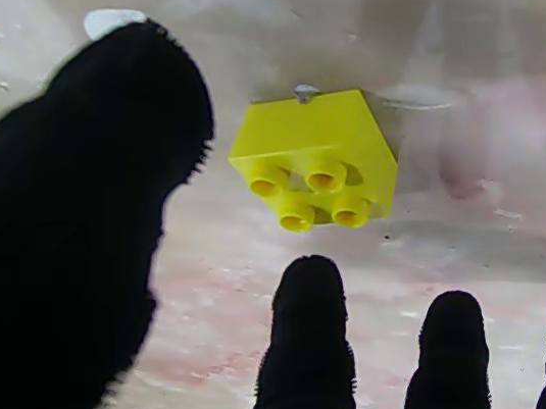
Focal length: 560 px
If I'm looking through this camera, how far away is the spot at pixel [240, 210] in cm?
20.8
please estimate depth for the small yellow brick at pixel [315, 157]
In cm, please.
14.0
Let me check the distance from the spot at pixel [278, 34] to the spot at pixel [367, 89]. In cm, please.
2.6
Is the spot at pixel [250, 198] or is the spot at pixel [278, 34] the farther one from the camera?
spot at pixel [250, 198]
How far off is the spot at pixel [244, 310] from the small yellow brick at pixel [315, 157] in cm?
15.8
What's the straight distance from the spot at pixel [250, 198] over to the spot at pixel [529, 256] in cm?
10.3
The spot at pixel [214, 226] is how far from the camera in cm?
22.2
